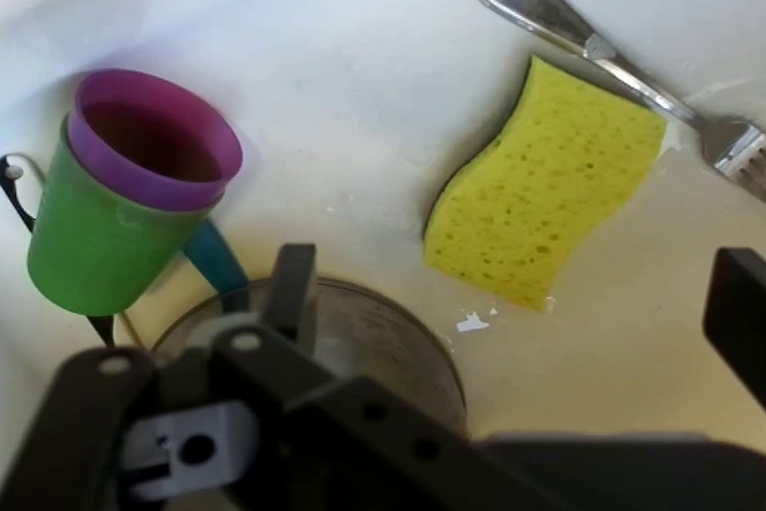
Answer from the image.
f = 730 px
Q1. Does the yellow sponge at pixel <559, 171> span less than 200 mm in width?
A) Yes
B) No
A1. A)

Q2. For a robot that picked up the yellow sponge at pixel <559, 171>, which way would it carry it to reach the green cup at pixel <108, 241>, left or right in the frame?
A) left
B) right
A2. A)

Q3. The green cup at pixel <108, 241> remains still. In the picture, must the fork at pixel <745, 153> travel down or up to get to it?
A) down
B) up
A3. A)

